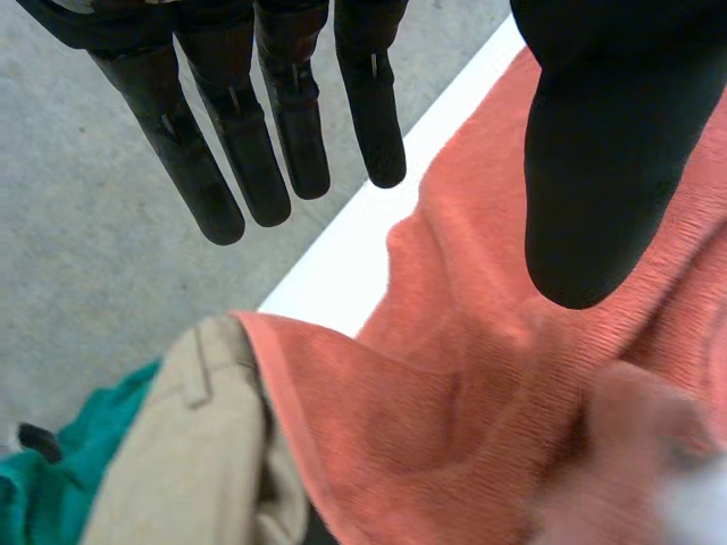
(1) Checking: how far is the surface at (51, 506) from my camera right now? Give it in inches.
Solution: 11.3 in
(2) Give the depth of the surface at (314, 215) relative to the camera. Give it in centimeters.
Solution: 69.1 cm
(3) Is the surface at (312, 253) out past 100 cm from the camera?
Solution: No
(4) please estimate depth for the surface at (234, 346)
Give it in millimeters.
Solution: 274 mm
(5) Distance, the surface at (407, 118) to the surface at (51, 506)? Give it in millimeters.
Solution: 677 mm
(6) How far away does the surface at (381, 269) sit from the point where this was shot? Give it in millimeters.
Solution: 455 mm
